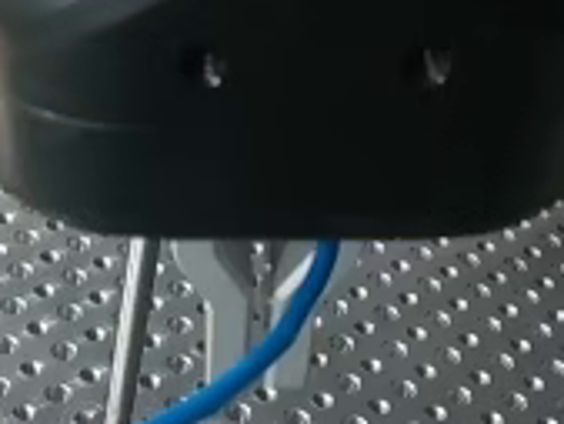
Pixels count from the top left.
The estimated depth of the spot at 125,378 from the camera is 0.287 m.
The spot at 18,345 has a depth from the camera of 0.335 m.
The camera sees the spot at 448,282 at a depth of 0.414 m.
In terms of distance to the camera, between the spot at 1,395 and the spot at 462,265 the larger belongs to the spot at 462,265.
From the lens, the spot at 78,382 is about 0.328 m away.
Measured from the camera, the spot at 28,385 is 0.321 m away.
The segment joining the spot at 18,345 and the spot at 462,265 has a length of 0.187 m.
